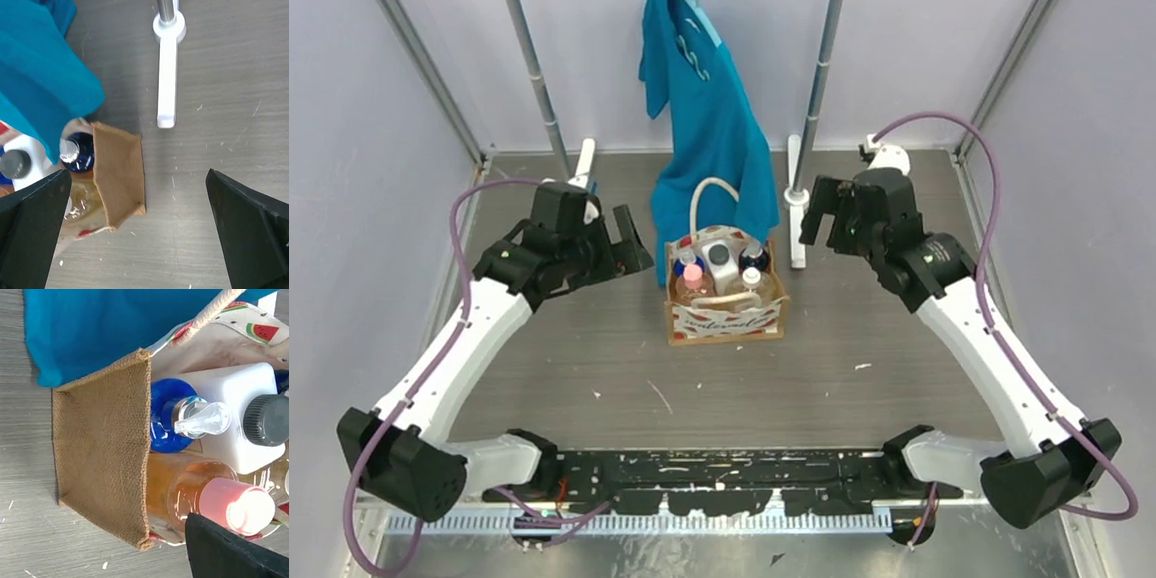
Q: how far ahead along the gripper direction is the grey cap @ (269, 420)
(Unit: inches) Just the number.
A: 3.4
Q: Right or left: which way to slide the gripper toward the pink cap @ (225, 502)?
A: right
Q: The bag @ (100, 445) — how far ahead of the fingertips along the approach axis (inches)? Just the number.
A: 4.3
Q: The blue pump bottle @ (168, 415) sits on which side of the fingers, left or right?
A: right
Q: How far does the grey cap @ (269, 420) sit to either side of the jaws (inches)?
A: 4.6 to the right
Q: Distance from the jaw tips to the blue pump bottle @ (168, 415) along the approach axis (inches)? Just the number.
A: 3.8
